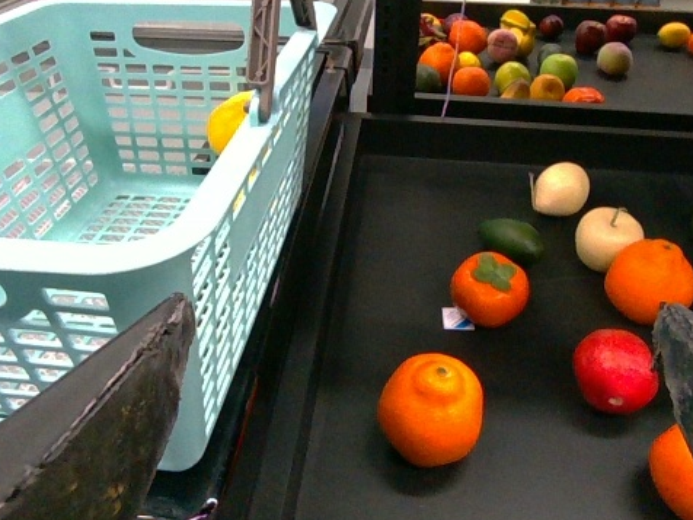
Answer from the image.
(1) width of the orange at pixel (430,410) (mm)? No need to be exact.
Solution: Close to 91 mm.
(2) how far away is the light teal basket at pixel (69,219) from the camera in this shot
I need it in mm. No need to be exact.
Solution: Its depth is about 535 mm.
